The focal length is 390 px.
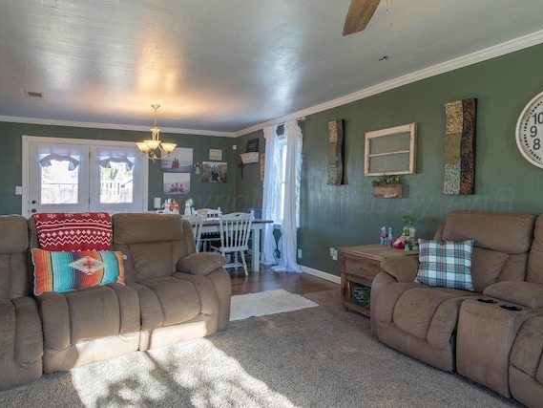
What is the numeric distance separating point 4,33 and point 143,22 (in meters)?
1.10

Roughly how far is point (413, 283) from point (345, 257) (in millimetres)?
919

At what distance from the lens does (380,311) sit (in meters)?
2.87

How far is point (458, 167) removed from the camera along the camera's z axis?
11.0 ft

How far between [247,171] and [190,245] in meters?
3.92

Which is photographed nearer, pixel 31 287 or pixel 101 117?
pixel 31 287

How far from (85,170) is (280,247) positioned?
11.7ft

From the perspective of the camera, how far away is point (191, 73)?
12.3 ft

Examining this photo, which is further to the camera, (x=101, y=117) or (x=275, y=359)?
(x=101, y=117)

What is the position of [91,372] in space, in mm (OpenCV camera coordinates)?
(-1126, 1048, 2406)

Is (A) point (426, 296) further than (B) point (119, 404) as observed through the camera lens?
Yes

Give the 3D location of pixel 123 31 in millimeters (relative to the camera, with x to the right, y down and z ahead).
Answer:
(-1069, -1249, 2787)

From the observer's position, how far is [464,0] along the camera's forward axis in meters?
2.31

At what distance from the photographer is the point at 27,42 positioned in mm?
3000

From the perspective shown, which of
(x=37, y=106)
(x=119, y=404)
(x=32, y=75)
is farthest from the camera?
(x=37, y=106)

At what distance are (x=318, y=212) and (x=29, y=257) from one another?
11.4 feet

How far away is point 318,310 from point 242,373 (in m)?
1.47

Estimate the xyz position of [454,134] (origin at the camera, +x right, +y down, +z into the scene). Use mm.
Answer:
(1613, -613, 3388)

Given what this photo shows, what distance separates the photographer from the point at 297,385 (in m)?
2.29

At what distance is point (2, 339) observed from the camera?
6.87 feet

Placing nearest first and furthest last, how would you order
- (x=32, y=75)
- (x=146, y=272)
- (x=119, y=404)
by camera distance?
(x=119, y=404) → (x=146, y=272) → (x=32, y=75)

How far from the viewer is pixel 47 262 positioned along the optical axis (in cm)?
265

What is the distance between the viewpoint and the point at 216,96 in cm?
472
